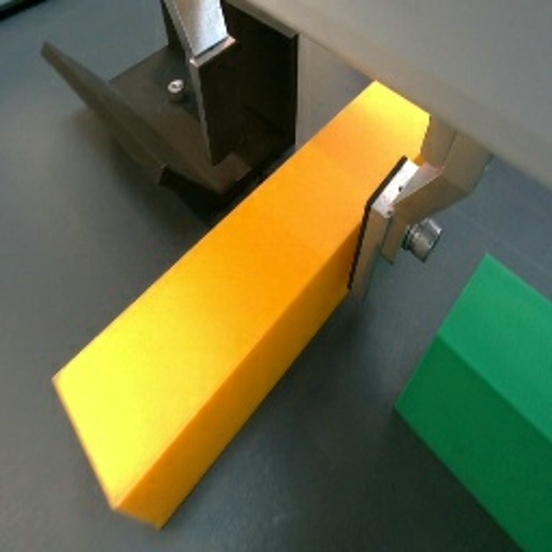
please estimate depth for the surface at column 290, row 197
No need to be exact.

roughly 5 inches

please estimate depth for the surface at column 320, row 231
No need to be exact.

roughly 5 inches

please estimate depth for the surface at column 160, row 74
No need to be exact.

roughly 9 inches

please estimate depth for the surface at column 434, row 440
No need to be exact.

roughly 5 inches

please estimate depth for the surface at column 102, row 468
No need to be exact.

roughly 3 inches

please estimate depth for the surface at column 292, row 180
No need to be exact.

roughly 5 inches

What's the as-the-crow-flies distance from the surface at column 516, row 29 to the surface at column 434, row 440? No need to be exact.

roughly 4 inches

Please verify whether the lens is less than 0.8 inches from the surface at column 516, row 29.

nope

